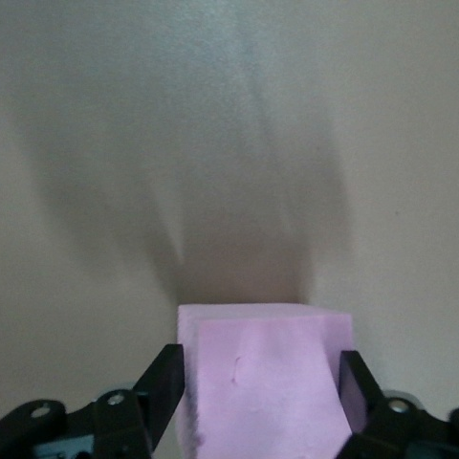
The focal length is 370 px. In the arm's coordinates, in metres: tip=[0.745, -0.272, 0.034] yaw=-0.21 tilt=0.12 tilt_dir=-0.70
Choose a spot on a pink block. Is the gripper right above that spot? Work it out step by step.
Pink block: pixel (259, 401)
Spot straight below the gripper: (261, 373)
Gap right in the picture ≈ -0.002 m
Gap up in the picture ≈ -0.001 m
Picture right, in the arm's axes = (cos(yaw), sin(yaw)) = (cos(-0.21), sin(-0.21)) = (0.978, -0.208)
Picture up, in the arm's axes = (-sin(yaw), cos(yaw)) = (0.208, 0.978)
Move = gap right × picture right + gap up × picture up = -0.002 × (0.978, -0.208) + (-0.001) × (0.208, 0.978) = (-0.002, -0.001) m
Goal = tip + move = (0.745, -0.272) + (-0.002, -0.001) = (0.743, -0.273) m
Length of the move = √((-0.002)² + (-0.001)²) = 0.002 m
Lined up (within 0.02 m)? 0.002 < 0.02, so yes
